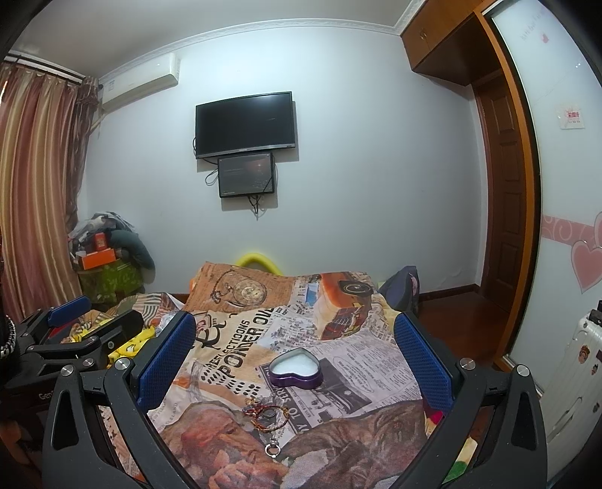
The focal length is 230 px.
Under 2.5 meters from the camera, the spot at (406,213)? yes
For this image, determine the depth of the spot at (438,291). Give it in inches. 70.2 inches
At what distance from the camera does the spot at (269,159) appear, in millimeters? 1487 millimeters
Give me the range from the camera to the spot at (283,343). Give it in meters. 0.521 meters
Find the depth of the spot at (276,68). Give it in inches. 54.8 inches
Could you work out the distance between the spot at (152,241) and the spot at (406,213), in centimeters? 204.3 centimeters
